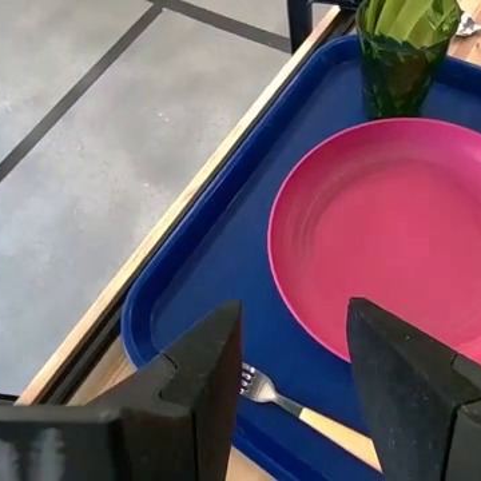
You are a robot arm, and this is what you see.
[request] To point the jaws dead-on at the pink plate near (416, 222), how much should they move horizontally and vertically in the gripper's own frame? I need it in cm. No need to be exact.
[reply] It's 14 centimeters right and 7 centimeters down.
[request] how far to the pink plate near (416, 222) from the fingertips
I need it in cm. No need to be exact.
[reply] Close to 34 centimeters.
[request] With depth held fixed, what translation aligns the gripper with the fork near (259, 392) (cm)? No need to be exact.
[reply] 1 centimeter left and 19 centimeters down, roughly.
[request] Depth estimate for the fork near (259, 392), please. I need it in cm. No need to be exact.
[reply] About 37 centimeters.
